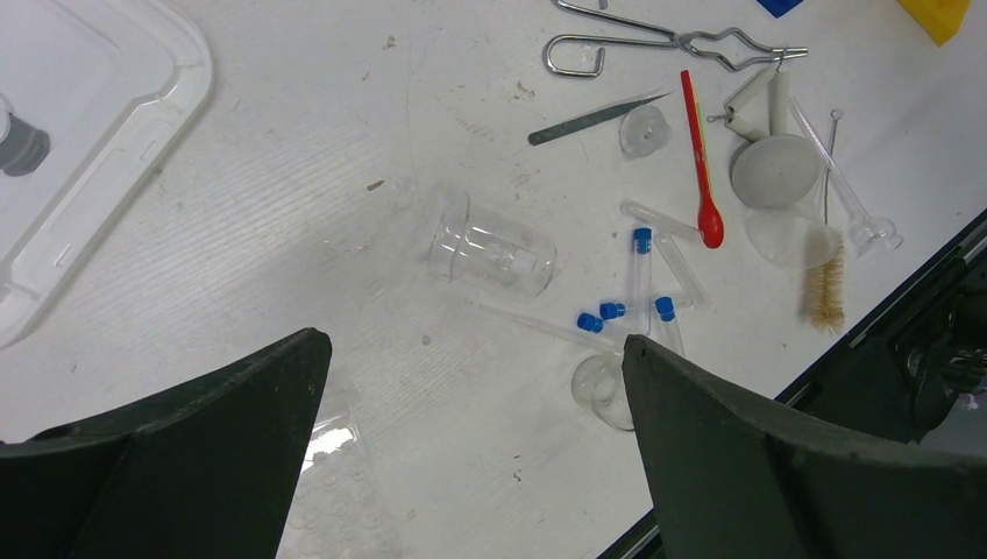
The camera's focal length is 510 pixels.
Query: Which sits closer to the frame's right border: the white lid at pixel column 104, row 58 or the small vial at pixel column 666, row 308?
Result: The small vial
Query: To centre the white lid at pixel column 104, row 58 in view, should the wrist camera pan left or right?
Result: Left
Query: If you cut the photo in half but wanted to keep the small vial at pixel column 666, row 308, which half would you keep, right or left?
Result: Right
